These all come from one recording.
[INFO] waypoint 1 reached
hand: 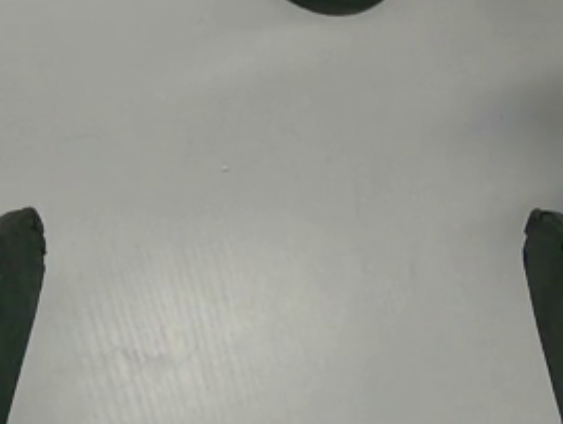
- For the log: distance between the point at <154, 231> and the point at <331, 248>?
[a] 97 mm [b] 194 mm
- a
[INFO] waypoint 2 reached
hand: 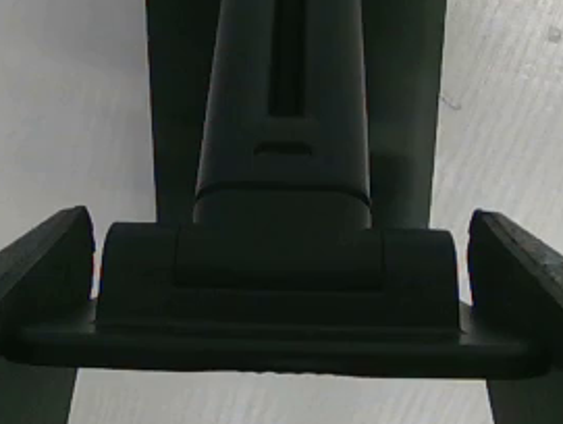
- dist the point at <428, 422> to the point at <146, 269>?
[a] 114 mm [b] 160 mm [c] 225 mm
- b
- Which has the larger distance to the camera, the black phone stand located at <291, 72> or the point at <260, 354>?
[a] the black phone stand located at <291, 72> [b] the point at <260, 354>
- a
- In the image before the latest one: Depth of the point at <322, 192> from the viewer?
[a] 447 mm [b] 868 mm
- a
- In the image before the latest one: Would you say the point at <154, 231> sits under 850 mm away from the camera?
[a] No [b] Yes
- b
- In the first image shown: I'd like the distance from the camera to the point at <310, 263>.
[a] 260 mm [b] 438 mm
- b
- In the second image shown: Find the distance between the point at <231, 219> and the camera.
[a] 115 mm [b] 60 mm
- a
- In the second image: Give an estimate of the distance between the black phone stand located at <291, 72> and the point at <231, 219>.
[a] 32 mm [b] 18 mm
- a
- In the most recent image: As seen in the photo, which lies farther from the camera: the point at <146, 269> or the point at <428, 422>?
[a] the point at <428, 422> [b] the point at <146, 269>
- a
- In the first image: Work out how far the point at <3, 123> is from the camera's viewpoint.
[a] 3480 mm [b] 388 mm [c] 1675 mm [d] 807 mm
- b
